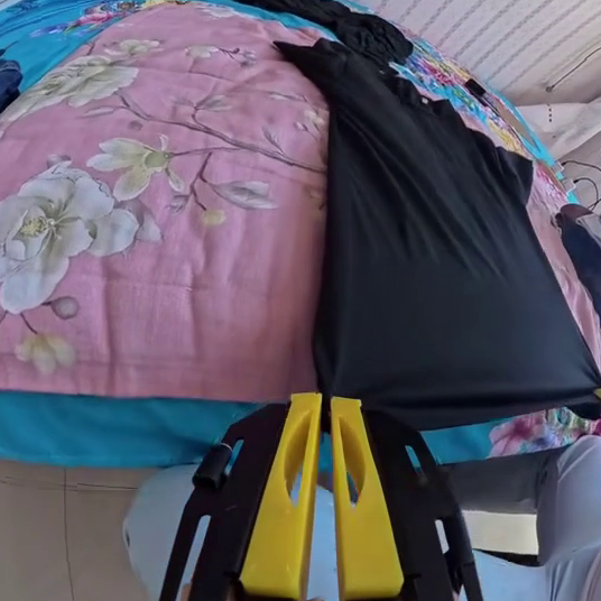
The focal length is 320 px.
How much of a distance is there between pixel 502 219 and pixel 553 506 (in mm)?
532

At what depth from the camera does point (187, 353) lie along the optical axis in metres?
0.208

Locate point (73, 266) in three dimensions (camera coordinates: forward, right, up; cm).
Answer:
(19.2, -15.6, 3.4)

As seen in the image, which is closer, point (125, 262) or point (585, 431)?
point (125, 262)

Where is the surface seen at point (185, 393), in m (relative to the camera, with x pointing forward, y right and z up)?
(0.203, -0.080, -0.059)

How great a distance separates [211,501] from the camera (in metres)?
0.068

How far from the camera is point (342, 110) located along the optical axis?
405 millimetres

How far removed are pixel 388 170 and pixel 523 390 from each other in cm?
31.5

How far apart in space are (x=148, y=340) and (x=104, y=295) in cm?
4.4

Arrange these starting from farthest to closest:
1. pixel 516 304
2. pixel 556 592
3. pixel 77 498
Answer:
pixel 77 498 → pixel 516 304 → pixel 556 592

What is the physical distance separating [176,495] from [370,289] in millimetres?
237

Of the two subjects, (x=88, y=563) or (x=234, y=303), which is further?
(x=88, y=563)

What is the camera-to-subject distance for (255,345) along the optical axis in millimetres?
228

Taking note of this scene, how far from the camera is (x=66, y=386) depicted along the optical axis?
17.6 cm

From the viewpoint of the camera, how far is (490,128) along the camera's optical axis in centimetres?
91.0

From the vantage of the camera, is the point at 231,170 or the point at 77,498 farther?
the point at 77,498

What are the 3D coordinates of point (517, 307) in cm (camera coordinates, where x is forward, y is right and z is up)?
(38.5, 30.3, 0.7)

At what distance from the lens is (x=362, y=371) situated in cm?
25.0

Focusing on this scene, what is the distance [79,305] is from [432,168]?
47.9 cm

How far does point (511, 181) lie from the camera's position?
1.972 feet

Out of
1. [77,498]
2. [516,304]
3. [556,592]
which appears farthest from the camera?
[77,498]

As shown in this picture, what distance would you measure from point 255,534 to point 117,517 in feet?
2.530

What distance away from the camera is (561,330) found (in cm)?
42.1
